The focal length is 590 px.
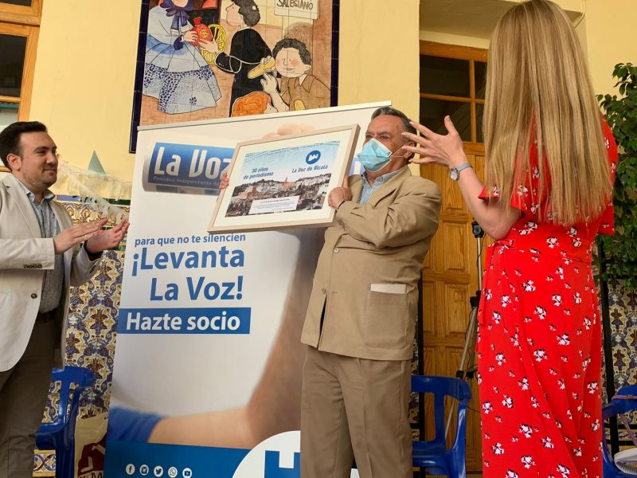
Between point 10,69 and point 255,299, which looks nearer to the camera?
point 255,299

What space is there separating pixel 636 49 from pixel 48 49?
414 cm

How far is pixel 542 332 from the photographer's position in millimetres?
1224

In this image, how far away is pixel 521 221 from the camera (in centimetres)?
132

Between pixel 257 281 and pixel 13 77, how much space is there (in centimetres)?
238

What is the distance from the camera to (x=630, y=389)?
2619 millimetres

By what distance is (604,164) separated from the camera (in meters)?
1.27

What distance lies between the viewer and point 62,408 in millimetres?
2766

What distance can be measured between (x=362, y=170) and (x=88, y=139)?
1.91 meters

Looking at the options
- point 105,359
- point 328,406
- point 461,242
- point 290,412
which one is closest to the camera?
point 328,406

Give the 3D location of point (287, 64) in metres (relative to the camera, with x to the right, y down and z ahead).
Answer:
(-0.21, -1.16, 3.92)

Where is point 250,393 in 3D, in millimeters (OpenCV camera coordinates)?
(-310, 702, 2674)

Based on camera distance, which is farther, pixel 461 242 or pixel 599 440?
pixel 461 242

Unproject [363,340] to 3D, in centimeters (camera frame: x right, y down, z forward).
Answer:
(15, 35, 201)

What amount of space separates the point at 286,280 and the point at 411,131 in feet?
2.91

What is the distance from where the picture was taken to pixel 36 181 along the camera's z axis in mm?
2426

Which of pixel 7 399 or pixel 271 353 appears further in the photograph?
pixel 271 353

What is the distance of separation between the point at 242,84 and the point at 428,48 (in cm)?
161

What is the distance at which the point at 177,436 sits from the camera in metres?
2.70

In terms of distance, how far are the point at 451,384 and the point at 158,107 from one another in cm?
247

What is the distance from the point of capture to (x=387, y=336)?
202cm

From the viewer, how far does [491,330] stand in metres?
1.30

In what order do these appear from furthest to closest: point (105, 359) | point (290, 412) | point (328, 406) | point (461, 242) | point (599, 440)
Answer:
point (461, 242), point (105, 359), point (290, 412), point (328, 406), point (599, 440)
